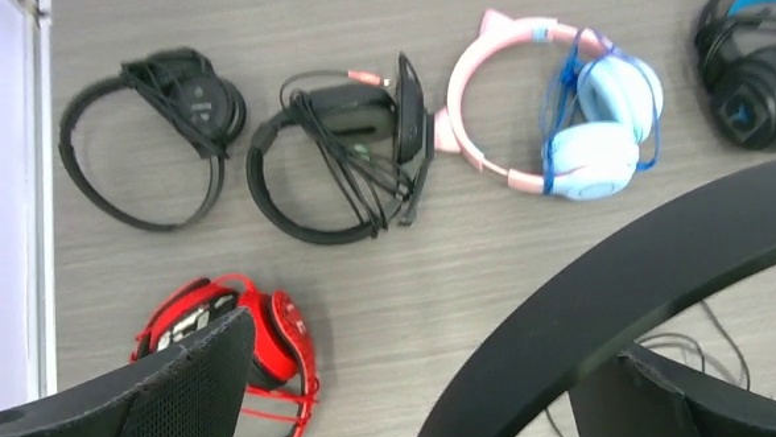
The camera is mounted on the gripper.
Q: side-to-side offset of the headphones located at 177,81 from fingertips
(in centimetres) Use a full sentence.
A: The arm's lateral step to align the jaws with the headphones located at 177,81 is 22.5 cm to the left.
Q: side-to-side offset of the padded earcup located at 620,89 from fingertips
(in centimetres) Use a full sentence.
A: The arm's lateral step to align the jaws with the padded earcup located at 620,89 is 18.7 cm to the right.
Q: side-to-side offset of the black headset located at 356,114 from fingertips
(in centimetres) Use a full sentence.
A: The arm's lateral step to align the jaws with the black headset located at 356,114 is 5.5 cm to the left.
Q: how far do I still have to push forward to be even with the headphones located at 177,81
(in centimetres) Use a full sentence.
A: To be level with the headphones located at 177,81, the gripper must still advance 35.7 cm.
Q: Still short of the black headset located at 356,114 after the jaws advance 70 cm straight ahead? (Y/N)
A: N
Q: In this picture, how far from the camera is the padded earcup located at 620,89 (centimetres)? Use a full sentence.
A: Along the camera's viewing axis, the padded earcup located at 620,89 is 47.2 cm out.
